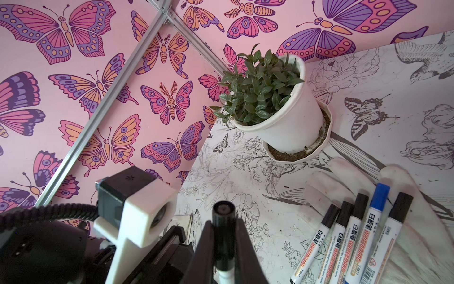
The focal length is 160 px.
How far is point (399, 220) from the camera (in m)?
0.197
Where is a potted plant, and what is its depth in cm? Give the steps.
Position in the image: (270, 105)
Edge pixels: (226, 71), (323, 122)
Size in pixels = √((323 - 226)² + (122 - 71)²) = 110 px
Actual size ≈ 22.3 cm
Distance = focal length · actual size / size in pixels = 160 · 22.3 / 110 = 32.4 cm
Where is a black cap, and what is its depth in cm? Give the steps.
Position in the image: (333, 211)
Edge pixels: (325, 226), (336, 206)
Size in pixels = √((336 - 325)² + (226 - 206)²) = 23 px
Actual size ≈ 3.4 cm
Distance = focal length · actual size / size in pixels = 160 · 3.4 / 23 = 23.7 cm
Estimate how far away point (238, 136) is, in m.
0.552
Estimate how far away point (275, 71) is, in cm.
27.5
